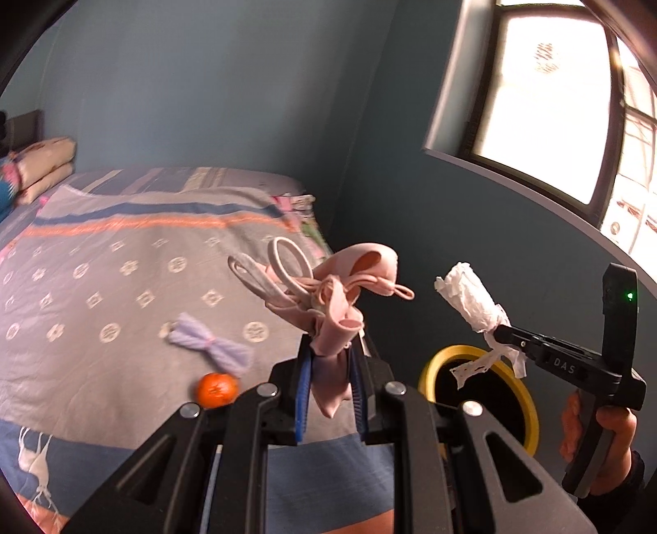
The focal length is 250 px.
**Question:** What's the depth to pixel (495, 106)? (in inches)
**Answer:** Roughly 26.4 in from the viewpoint.

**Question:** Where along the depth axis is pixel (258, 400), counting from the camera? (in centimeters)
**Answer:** It's about 7.1 cm away.

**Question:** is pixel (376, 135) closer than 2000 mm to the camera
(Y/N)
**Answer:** Y

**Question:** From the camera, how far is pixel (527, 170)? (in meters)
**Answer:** 0.598 m.

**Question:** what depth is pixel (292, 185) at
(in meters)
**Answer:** Roughly 1.400 m.

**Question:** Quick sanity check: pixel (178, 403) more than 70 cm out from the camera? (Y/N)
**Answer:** N

